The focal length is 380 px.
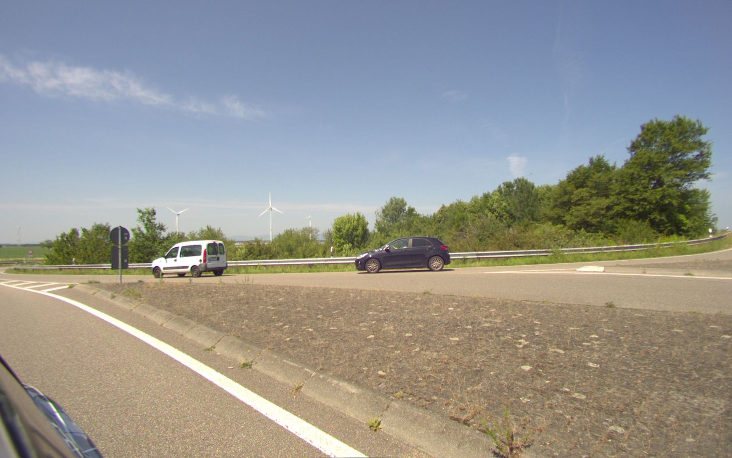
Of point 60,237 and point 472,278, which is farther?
point 60,237

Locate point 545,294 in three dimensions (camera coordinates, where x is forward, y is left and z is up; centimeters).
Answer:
(794, -386, -135)

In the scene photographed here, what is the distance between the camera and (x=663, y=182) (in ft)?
98.0

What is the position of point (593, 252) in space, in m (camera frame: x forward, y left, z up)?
(19.14, -11.75, -1.23)

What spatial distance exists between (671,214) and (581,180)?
714 centimetres

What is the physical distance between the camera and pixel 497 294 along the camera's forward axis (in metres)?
8.18

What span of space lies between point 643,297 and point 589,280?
2.45 meters

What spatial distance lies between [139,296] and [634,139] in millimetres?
36227

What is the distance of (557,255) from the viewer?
18577 mm

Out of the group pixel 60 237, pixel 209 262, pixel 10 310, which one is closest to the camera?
pixel 10 310

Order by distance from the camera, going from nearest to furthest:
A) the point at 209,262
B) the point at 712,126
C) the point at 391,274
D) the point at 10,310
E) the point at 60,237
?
the point at 10,310
the point at 391,274
the point at 209,262
the point at 712,126
the point at 60,237

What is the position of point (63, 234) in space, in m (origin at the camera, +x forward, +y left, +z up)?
(41.18, 32.10, -0.72)

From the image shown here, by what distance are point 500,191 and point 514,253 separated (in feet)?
203

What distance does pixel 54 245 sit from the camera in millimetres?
40517

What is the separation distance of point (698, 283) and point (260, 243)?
24.9 m

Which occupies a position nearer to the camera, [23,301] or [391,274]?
[23,301]

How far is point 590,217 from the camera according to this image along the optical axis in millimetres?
31740

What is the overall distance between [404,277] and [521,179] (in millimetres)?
69550

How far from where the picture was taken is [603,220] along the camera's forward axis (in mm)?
31141

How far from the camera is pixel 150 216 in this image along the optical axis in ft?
109

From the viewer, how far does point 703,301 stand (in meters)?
6.74

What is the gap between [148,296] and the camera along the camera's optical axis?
30.0 ft

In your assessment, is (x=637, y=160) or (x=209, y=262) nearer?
(x=209, y=262)
